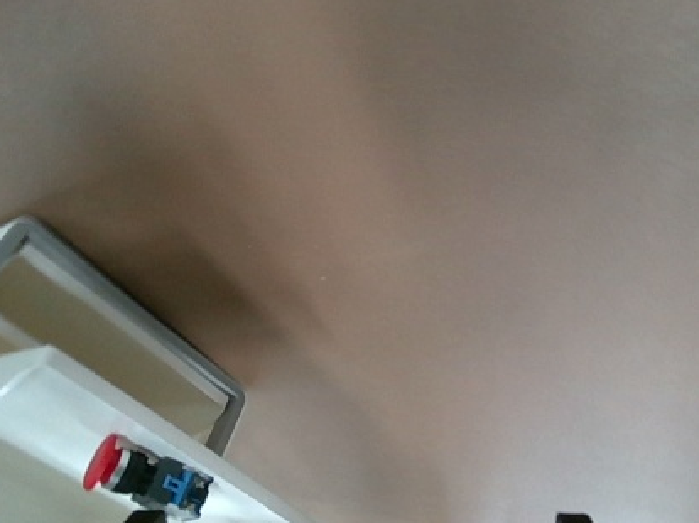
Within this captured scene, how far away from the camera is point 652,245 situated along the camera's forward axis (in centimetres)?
36.4

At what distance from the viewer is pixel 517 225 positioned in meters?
0.389

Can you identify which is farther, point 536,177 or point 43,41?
point 43,41

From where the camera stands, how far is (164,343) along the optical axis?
2.081 feet

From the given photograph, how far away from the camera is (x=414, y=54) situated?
32.7 centimetres

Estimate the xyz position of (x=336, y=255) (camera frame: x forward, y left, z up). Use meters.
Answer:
(0.468, 0.008, 0.004)

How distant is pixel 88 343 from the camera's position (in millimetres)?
605

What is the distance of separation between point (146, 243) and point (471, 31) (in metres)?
0.331

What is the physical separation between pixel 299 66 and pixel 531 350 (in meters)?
0.264

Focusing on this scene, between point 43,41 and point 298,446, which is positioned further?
point 298,446

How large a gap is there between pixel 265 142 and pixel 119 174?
13.4 cm

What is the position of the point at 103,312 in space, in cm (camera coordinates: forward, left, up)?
(60.7, 22.1, -4.7)

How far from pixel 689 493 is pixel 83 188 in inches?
22.73

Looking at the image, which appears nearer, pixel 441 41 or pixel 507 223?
pixel 441 41

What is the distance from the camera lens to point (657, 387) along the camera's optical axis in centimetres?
46.2

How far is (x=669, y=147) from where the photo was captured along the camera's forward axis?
1.034 feet

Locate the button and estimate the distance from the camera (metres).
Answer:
[135,471], 0.445 metres

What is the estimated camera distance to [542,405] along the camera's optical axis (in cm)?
53.1
